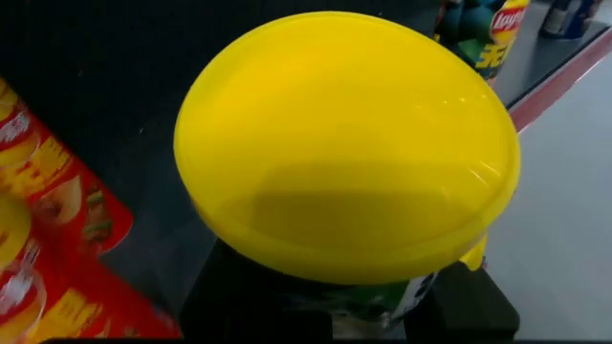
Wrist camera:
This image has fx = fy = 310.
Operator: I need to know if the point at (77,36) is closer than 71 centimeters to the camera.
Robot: yes
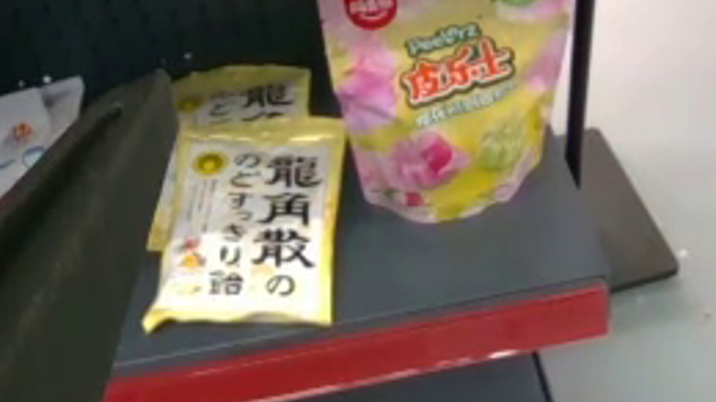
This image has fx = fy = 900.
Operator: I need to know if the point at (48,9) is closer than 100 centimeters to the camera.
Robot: yes
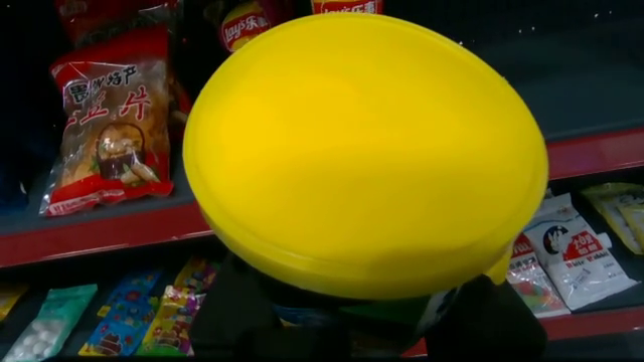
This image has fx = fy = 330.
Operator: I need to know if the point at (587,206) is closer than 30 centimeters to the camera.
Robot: no
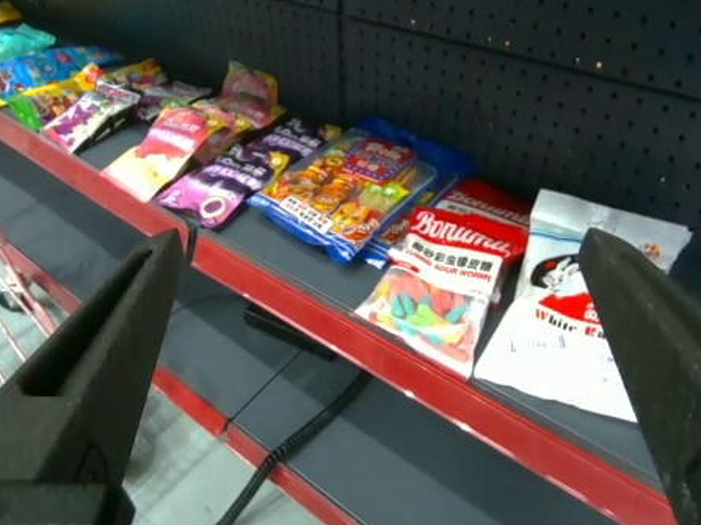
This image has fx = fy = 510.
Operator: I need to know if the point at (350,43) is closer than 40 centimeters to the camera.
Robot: no
